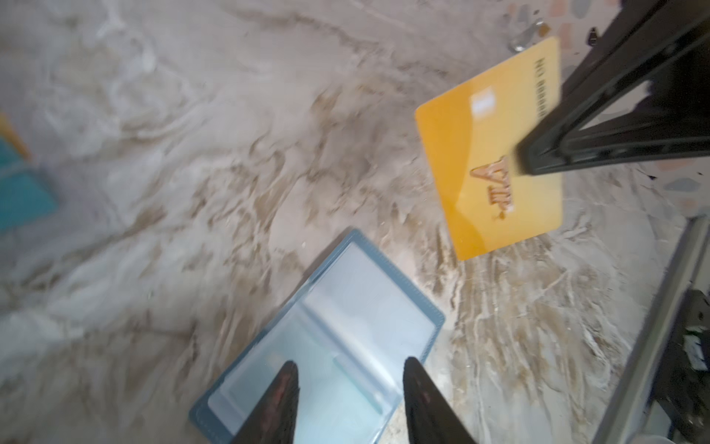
1. Would the spot at pixel (x=648, y=62) be more than 0.05 metres from the camera in this shot?
yes
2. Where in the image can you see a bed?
not in view
3. Identify the one closer to the camera: the yellow credit card or the spot at pixel (x=121, y=309).
the yellow credit card
4. Next, the distance between the spot at pixel (x=576, y=369) and the spot at pixel (x=489, y=116). In m, please.
approx. 0.270 metres
